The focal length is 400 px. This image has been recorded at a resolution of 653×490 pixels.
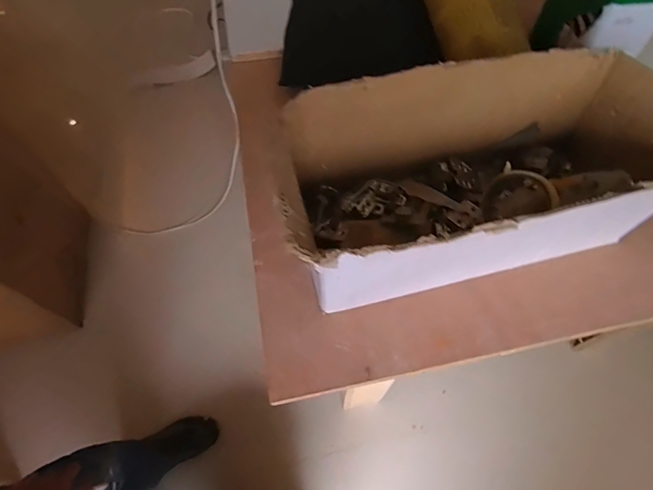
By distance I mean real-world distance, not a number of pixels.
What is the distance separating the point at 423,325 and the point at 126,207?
7.278 ft

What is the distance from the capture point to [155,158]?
2284mm

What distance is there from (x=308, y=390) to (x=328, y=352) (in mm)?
50

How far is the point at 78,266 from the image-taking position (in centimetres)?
149.8

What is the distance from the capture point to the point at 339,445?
1215 millimetres

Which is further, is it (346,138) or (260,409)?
(260,409)

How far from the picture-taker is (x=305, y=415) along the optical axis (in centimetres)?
124.8

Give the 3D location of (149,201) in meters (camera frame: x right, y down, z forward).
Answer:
(-1.001, -0.246, 2.339)

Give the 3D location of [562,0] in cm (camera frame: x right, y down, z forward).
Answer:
(39.0, -40.2, 63.9)

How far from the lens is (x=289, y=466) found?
47.34 inches

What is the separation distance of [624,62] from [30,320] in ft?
5.448

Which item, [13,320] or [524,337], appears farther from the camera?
[13,320]

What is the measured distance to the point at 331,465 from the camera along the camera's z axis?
46.74 inches

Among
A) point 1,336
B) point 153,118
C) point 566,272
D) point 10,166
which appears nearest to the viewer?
point 566,272

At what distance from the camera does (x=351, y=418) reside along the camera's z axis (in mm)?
1233

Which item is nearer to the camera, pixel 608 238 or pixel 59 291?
pixel 608 238

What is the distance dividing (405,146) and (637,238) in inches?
14.94

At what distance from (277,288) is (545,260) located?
0.383 meters

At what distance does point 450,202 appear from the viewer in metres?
0.560

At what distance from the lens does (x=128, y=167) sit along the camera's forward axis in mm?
2287

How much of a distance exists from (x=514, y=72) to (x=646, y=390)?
137.4cm

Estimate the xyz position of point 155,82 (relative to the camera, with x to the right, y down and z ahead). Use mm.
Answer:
(-818, -783, 1981)

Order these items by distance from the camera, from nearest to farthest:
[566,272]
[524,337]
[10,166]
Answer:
[524,337], [566,272], [10,166]
